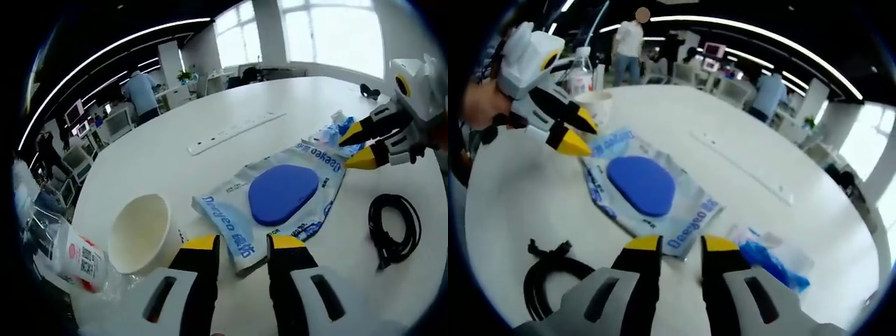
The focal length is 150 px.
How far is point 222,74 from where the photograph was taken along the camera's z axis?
2.808 metres

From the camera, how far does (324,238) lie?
135 mm

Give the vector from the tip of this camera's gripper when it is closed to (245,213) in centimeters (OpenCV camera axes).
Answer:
(1.2, -0.1, 4.8)

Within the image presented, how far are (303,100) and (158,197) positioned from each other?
60.3 cm

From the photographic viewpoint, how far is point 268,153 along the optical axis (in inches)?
10.56

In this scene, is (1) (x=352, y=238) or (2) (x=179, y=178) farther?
(2) (x=179, y=178)

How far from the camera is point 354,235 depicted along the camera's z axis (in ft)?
0.405

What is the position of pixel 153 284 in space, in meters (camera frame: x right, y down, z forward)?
(-0.038, 0.050, 0.044)

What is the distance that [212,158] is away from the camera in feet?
0.931

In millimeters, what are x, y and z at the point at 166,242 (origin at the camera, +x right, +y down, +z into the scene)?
(-48, 47, 83)

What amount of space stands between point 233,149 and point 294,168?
0.132 meters

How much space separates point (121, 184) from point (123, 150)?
0.832 feet

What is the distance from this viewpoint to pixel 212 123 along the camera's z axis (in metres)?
0.429

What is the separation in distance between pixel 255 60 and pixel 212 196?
3.569m

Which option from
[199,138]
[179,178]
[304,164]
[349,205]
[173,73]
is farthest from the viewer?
[173,73]

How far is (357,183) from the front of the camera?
0.176 m

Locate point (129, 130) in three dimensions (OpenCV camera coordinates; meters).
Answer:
(-1.675, -0.658, 1.770)

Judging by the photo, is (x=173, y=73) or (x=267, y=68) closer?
(x=267, y=68)

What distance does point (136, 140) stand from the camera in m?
0.478

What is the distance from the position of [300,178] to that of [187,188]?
0.175m

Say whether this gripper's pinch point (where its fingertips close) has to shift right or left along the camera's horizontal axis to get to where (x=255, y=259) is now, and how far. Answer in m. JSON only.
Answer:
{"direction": "right", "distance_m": 0.020}

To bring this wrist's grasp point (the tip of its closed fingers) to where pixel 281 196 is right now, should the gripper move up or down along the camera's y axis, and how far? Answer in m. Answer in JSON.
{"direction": "up", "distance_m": 0.020}

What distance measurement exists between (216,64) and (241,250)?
4.979m

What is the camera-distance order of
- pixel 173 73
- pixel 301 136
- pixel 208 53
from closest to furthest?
pixel 301 136 → pixel 208 53 → pixel 173 73

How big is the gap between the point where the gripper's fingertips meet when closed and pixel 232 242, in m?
0.021

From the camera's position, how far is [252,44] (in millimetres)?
2395

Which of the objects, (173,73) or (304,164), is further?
(173,73)
